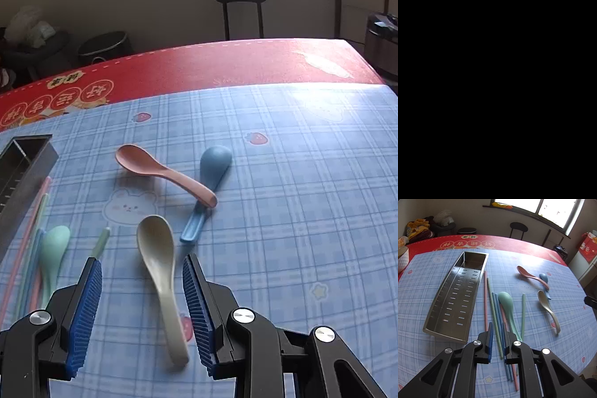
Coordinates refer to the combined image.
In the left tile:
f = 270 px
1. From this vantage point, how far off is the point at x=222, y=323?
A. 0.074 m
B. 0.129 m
A
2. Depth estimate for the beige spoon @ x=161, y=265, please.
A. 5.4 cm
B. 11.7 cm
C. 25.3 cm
C
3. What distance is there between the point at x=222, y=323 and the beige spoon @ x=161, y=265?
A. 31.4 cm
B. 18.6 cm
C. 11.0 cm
B
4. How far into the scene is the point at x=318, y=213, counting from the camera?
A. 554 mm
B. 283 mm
B
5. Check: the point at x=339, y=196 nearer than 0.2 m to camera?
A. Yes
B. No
B
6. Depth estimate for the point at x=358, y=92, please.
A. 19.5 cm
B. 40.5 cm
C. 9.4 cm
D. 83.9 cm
B
